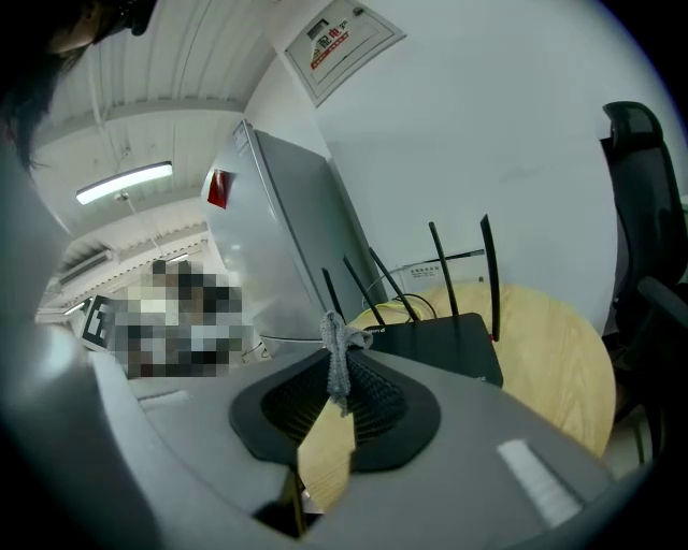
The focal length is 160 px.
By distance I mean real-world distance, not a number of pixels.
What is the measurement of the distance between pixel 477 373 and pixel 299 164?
809 millimetres

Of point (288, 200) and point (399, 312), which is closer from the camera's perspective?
point (399, 312)

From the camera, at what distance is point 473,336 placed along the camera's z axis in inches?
7.80

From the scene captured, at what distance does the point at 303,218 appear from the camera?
1.784 ft

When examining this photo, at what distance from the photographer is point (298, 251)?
0.482 m

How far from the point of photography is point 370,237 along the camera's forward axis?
62.9 cm

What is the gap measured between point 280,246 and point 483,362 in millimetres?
522

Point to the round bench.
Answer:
(548, 365)

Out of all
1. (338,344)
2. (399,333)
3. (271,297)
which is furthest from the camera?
(271,297)

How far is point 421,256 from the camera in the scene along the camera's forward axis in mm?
530

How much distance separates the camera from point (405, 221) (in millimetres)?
522

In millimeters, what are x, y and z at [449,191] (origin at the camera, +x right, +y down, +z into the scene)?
(316, -235, 403)

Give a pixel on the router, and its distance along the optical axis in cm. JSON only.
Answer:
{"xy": [441, 345], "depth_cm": 21.7}

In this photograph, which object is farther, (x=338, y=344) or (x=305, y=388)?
(x=338, y=344)

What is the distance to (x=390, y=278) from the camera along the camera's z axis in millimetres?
323

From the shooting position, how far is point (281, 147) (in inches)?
20.68

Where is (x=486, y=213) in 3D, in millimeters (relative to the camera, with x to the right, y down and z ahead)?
(410, -165, 361)

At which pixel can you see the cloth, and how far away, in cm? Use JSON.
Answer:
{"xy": [335, 345], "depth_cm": 10.1}

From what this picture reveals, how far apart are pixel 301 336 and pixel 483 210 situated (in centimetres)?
72.3

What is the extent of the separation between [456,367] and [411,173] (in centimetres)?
52.2
